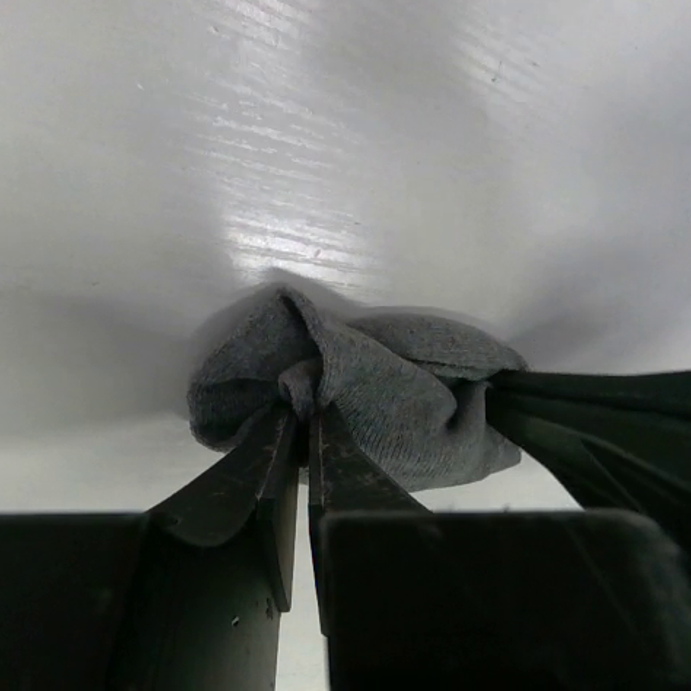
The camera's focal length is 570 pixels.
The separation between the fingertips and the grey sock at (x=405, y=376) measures one inch.
